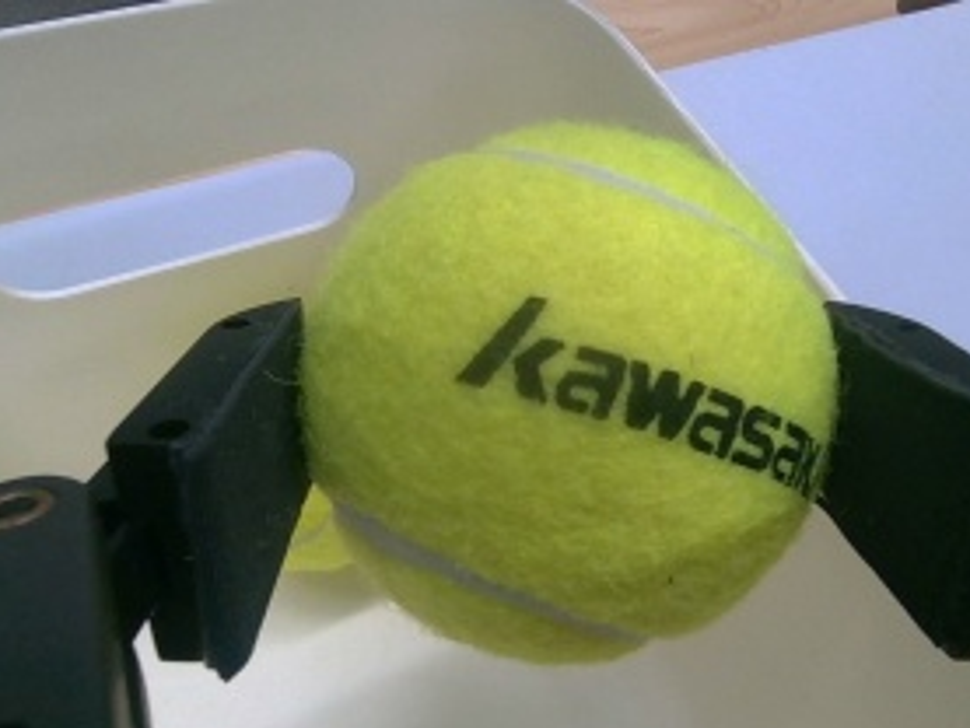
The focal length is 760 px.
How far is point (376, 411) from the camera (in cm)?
6.9
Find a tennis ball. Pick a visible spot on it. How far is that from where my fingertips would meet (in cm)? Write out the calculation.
Where the fingertips would meet: pixel (543, 387), depth: about 10.8 cm
Tennis ball: pixel (569, 358), depth: about 6.3 cm
Forward = object depth - fingertip depth = 6.3 - 10.8 = -4.5 cm
Right of the fingertips: about 0.0 cm
Down from the fingertips: about 0.0 cm
Distance = sqrt(forward^2 + right^2 + down^2) = sqrt((-4.5)^2 + 0.0^2 + 0.0^2) = 4.5 cm
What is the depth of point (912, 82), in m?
0.383
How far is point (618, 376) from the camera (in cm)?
6.3
